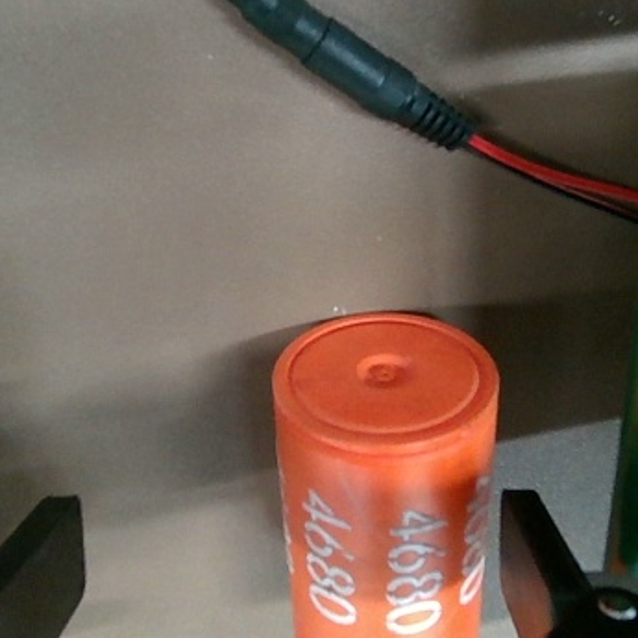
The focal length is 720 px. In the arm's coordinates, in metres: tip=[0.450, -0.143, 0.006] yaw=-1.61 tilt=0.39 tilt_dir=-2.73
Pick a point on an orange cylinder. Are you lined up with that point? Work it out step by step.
Orange cylinder: pixel (387, 500)
Where the gripper would land: (295, 510)
Gap right in the image ≈ 0.015 m
Gap up in the image ≈ 0.027 m
Image right, in the arm's axes = (cos(yaw), sin(yaw)) = (cos(-1.61), sin(-1.61)) = (-0.039, -0.999)
Image up, in the arm's axes = (-sin(yaw), cos(yaw)) = (0.999, -0.039)
Move = gap right × image right + gap up × image up = 0.015 × (-0.039, -0.999) + 0.027 × (0.999, -0.039) = (0.026, -0.016) m
Goal = tip + move = (0.450, -0.143) + (0.026, -0.016) = (0.476, -0.159) m
Distance to move = √(0.026² + (-0.016)²) = 0.031 m
Lined up (within 0.02 m)? 0.031 ≥ 0.02, so no
